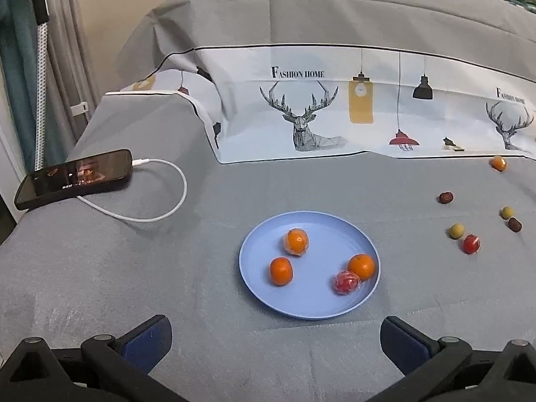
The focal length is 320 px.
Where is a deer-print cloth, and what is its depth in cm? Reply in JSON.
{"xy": [374, 112], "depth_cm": 73.4}
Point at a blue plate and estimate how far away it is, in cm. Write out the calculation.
Position in the image: (309, 303)
Endpoints: (238, 265), (379, 265)
Size in the image = 379 - 238 = 141 px
Physical size ~ 19.6 cm
Depth = focal length * physical size / size in the image = 320 * 19.6 / 141 = 44.5 cm
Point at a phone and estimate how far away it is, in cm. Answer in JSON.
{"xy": [74, 177], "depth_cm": 33.4}
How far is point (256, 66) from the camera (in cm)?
66.5
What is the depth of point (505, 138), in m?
0.732
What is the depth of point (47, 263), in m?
0.260
